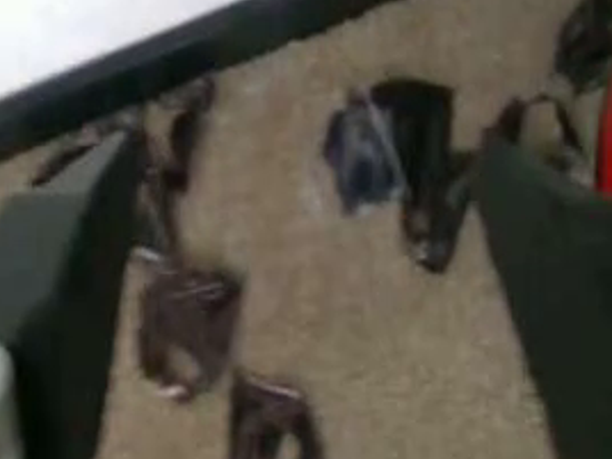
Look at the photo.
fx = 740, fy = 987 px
How far does the camera sit from pixel (256, 176), in cm? Format: JSON

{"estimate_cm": 50.2}

How far away does pixel (329, 341) sit from the point where this was shot, in cm? Format: JSON

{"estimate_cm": 47.8}

camera to pixel (174, 133) distance pls
Report lengths in cm. Format: JSON

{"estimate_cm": 50.4}

